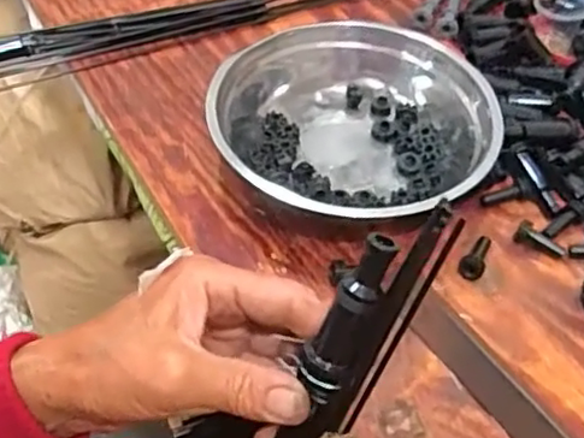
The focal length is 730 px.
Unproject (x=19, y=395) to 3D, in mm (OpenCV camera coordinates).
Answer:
(-120, 78, 320)

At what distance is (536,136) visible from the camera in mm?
612

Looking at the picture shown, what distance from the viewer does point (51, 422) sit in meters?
0.33

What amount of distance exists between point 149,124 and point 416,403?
329 millimetres

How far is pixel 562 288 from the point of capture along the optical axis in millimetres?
545

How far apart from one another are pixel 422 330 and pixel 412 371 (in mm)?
30

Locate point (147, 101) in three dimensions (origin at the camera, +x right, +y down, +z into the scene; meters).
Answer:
(-0.130, -0.105, 0.654)

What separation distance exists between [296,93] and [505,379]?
30.7 cm

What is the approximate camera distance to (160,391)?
0.30 m

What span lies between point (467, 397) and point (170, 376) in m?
0.25

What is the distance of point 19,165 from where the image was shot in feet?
3.41

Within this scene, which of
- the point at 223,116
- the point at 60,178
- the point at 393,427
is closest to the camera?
the point at 393,427

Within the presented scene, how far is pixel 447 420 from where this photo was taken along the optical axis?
47.3 centimetres

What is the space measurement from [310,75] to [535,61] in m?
0.21

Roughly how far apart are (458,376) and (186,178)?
257mm

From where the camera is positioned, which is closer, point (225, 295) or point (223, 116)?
point (225, 295)

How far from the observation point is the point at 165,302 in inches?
12.66

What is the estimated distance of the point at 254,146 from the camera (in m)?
0.60

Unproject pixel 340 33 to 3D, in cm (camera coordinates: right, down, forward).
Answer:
(4.2, -16.1, 63.7)

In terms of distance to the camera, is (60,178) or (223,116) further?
(60,178)

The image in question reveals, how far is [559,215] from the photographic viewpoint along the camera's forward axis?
578mm

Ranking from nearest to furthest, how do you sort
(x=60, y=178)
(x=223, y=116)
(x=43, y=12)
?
(x=223, y=116) → (x=43, y=12) → (x=60, y=178)

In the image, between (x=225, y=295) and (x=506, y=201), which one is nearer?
(x=225, y=295)
